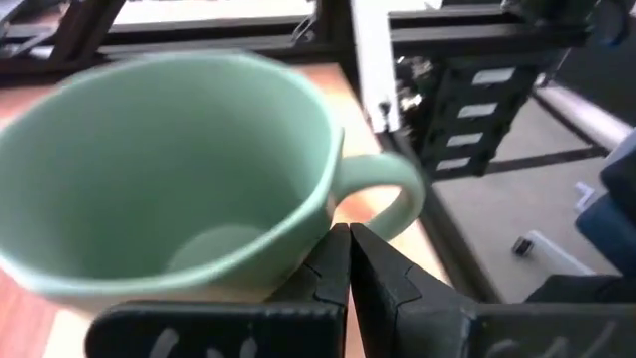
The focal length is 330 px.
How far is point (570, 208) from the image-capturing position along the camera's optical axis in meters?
1.290

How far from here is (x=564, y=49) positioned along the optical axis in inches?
13.54

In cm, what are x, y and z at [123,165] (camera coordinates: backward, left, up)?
(-12.1, 7.2, 0.5)

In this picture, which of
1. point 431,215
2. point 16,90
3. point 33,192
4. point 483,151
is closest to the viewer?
point 33,192

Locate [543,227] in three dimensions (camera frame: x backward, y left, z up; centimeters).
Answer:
(-122.2, -86.0, -18.7)

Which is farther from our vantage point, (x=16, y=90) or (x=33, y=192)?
(x=16, y=90)

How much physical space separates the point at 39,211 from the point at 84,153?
2.3 cm

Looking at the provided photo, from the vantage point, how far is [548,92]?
6.238ft

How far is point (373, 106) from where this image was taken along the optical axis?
0.246 m

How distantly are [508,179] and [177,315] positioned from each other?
5.259 ft

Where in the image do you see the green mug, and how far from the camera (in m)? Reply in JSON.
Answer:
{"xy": [170, 169], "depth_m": 0.133}

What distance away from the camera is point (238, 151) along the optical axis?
0.133 meters

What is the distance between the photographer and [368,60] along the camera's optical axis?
245 mm

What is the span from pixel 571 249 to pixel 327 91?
130.9cm

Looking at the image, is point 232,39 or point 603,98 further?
point 603,98

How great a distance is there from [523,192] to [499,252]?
360mm

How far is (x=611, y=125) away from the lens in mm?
1689

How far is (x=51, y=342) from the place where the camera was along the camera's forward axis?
5.43 inches
